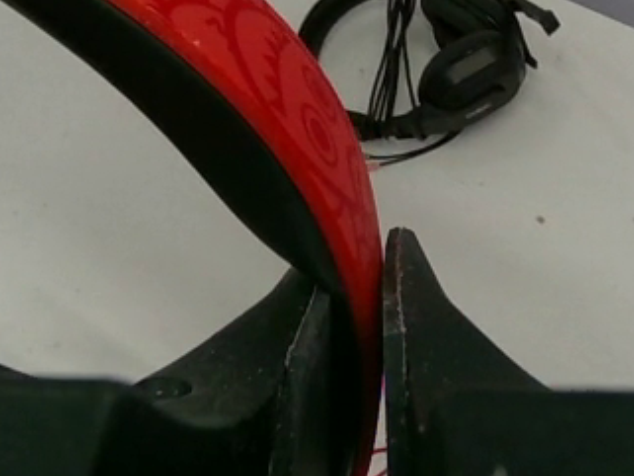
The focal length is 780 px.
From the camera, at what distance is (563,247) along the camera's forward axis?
1.900ft

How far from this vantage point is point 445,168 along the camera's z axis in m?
0.623

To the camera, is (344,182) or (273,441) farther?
(344,182)

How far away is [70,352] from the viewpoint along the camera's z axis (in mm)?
598

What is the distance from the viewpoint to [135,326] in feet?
1.971

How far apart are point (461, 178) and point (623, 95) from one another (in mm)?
162

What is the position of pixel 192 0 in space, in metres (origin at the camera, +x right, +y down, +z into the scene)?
(-0.015, -0.029, 0.095)

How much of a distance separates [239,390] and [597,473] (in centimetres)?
5.6

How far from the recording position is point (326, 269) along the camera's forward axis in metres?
0.109

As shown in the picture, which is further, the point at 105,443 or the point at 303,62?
the point at 303,62

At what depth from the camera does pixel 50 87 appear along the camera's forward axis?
71.5cm

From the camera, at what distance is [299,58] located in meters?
0.108

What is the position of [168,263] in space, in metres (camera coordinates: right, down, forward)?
(-0.113, 0.018, 0.620)

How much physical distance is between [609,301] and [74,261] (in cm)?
41.1

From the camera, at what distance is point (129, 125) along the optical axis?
68.3 cm

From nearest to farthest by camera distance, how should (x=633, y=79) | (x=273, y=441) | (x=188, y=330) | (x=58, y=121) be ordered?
1. (x=273, y=441)
2. (x=188, y=330)
3. (x=633, y=79)
4. (x=58, y=121)
